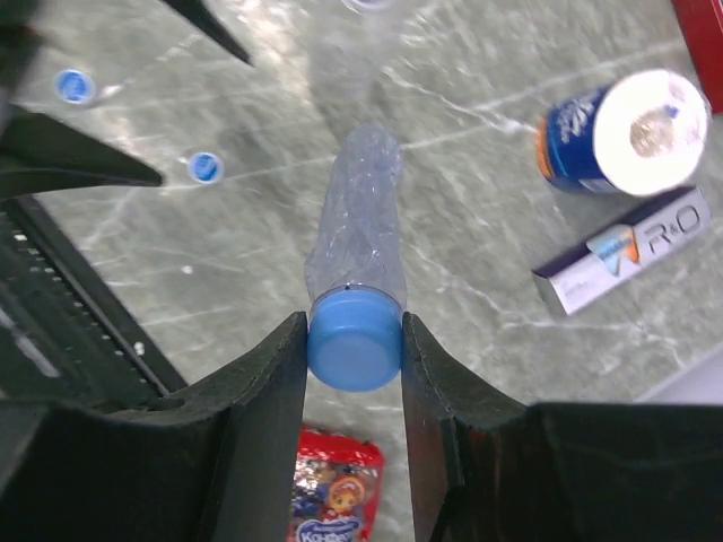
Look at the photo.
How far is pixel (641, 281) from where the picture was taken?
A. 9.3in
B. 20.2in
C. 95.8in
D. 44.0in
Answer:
B
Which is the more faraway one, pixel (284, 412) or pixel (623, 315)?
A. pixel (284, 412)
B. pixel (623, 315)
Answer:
B
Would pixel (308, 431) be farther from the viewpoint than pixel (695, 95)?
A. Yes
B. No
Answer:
A
